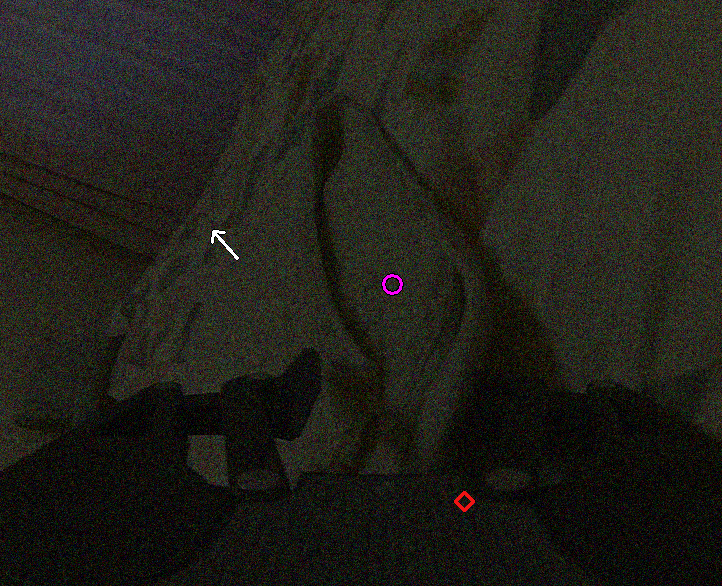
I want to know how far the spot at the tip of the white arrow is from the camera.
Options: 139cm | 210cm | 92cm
92cm
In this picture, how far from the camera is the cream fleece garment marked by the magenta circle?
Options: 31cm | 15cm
15cm
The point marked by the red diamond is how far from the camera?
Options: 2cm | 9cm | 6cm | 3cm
6cm
